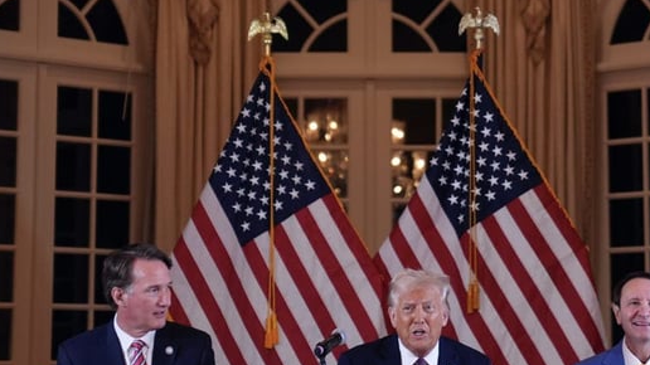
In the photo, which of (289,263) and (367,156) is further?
(367,156)

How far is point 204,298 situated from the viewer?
7.31m

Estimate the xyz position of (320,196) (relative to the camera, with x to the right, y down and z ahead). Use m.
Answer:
(-0.02, 0.07, 7.43)

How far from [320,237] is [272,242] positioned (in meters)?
0.23

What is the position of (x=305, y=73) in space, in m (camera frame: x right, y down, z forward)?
(-0.11, -0.64, 8.99)

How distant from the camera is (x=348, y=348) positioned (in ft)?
23.7

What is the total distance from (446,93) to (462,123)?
150 cm

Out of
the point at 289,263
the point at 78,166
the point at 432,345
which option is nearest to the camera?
the point at 432,345

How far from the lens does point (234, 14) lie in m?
8.80

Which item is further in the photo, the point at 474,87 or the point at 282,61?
the point at 282,61

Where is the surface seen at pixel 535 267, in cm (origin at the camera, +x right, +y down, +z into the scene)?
(101, 41, 727)

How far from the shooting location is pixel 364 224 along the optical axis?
351 inches

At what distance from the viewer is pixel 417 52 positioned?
908 cm

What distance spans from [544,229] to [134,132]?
271 cm

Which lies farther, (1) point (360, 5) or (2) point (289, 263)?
(1) point (360, 5)

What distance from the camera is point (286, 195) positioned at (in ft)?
24.4

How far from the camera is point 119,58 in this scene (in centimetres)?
886

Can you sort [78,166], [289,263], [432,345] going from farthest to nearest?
[78,166]
[289,263]
[432,345]

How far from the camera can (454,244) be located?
734 cm

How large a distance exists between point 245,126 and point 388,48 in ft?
5.89

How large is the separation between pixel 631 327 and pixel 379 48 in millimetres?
4210

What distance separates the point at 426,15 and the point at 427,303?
4.30 metres

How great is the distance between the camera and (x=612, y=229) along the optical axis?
8.74 metres
